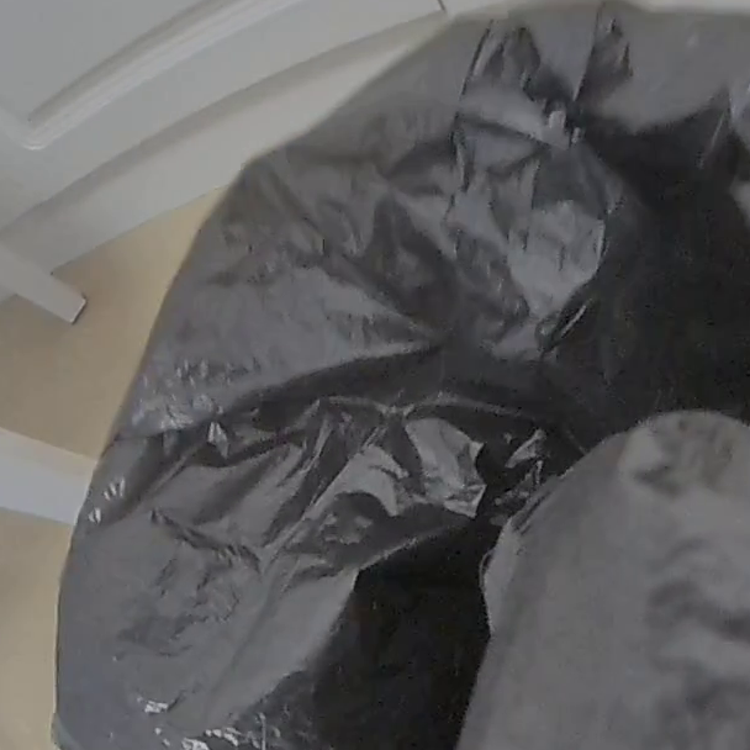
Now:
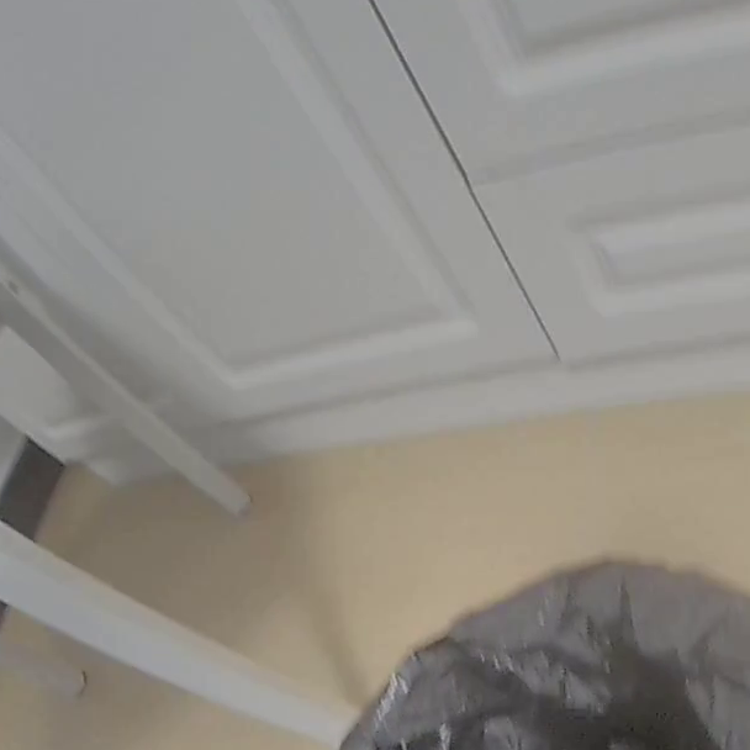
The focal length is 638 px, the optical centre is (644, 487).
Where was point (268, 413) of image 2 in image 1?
[89, 178]
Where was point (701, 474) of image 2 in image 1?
hidden
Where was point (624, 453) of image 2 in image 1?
hidden
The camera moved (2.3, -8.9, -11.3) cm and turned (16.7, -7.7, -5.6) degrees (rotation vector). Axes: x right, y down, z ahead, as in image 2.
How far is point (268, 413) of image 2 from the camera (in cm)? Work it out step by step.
In image 1: (89, 178)
Lens distortion: too large to triangulate
Depth: about 63.7 cm
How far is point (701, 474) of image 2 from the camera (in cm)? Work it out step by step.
In image 1: hidden, so can't triangulate
Depth: about 54.7 cm
